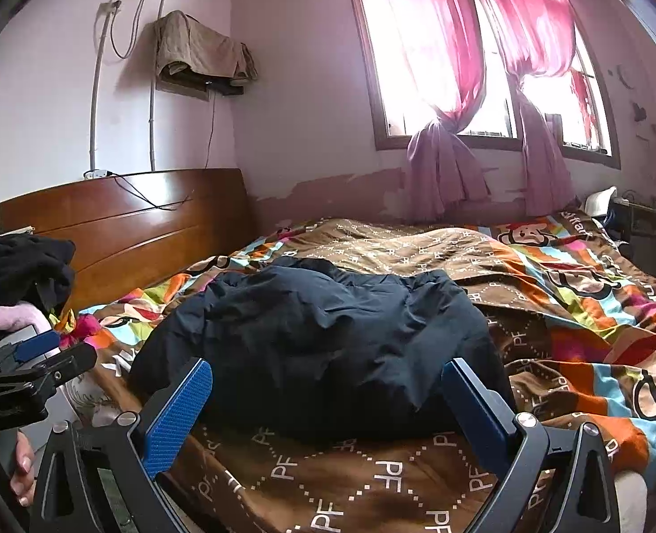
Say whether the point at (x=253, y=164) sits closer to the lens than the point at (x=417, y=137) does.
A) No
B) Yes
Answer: A
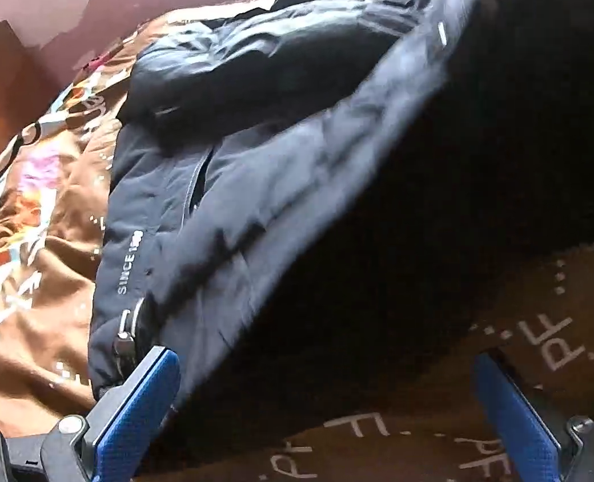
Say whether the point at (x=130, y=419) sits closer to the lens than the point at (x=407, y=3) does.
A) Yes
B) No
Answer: A
